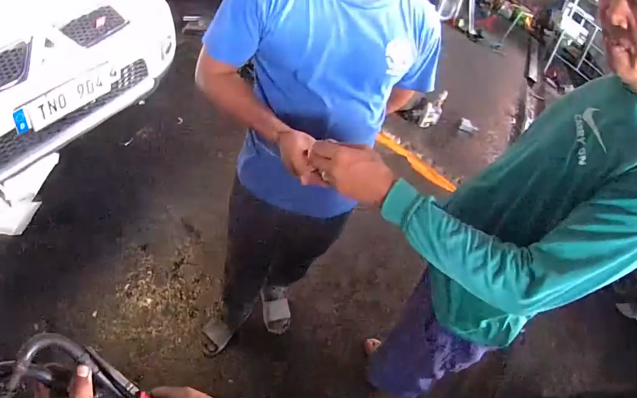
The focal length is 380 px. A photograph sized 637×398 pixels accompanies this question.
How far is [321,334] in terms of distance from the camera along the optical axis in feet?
5.210

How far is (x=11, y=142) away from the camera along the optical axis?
1037mm

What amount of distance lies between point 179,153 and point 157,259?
0.843m

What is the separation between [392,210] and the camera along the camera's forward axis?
1.950ft

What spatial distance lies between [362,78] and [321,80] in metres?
0.084

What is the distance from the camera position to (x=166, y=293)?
148.1 cm

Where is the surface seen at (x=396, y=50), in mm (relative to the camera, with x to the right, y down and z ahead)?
(169, -305, 721)

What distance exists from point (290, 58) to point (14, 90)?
3.434 feet

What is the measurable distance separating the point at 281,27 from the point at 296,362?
1330mm

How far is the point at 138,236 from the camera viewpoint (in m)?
1.643

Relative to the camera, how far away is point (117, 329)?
4.254 feet

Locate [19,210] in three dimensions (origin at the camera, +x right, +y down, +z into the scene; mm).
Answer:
(-1552, -3, 1536)

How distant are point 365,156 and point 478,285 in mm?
268

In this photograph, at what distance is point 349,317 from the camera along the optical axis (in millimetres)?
1663

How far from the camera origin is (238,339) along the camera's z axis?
1.452m

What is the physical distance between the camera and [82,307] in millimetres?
1319

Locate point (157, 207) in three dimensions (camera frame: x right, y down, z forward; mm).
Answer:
(-822, 30, 1815)
